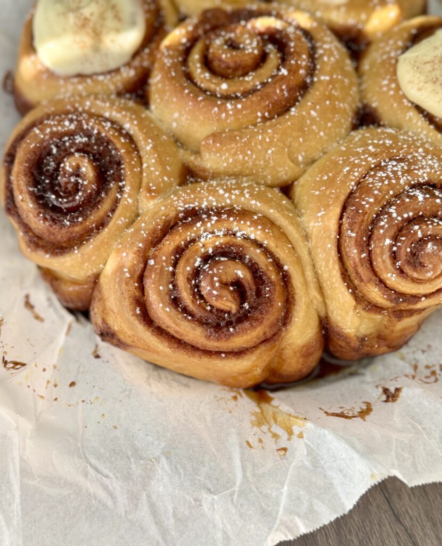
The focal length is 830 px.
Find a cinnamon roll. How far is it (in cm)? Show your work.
Location: (214, 287)
Edge pixels: (105, 266), (319, 307)
Apparent span = √((319 - 105)² + (307 - 266)²) = 218 px
True span ≈ 8.8 cm
Distance = focal length × true span / apparent span = 830 × 8.8 / 218 = 33.5 cm
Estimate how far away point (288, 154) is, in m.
0.352
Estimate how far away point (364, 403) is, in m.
0.345
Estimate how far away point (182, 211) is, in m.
0.341
